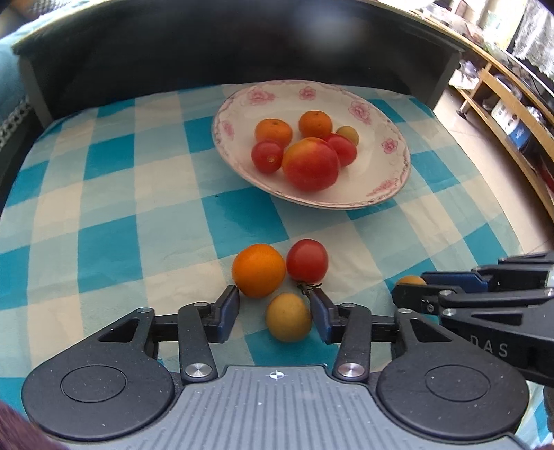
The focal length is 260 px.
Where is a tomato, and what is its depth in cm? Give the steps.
Position in the image: (307, 260)
Edge pixels: (302, 282), (312, 239)
Apparent span = √((312 - 302)² + (282 - 239)²) = 44 px
True span ≈ 2.9 cm
Depth = focal length · true span / apparent span = 260 · 2.9 / 44 = 17.1 cm
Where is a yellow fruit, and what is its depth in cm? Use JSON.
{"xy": [288, 317], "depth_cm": 13.8}
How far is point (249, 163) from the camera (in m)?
0.209
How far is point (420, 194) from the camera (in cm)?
23.2
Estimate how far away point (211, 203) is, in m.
0.201
